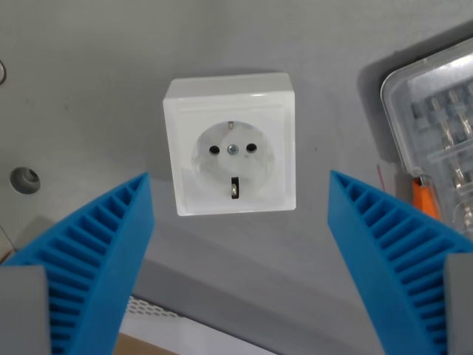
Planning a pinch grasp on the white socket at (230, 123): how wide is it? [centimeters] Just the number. 6.0
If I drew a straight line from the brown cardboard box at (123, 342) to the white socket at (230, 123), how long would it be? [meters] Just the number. 0.148
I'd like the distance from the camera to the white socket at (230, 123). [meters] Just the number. 0.222
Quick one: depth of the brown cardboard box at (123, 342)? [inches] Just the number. 10.6
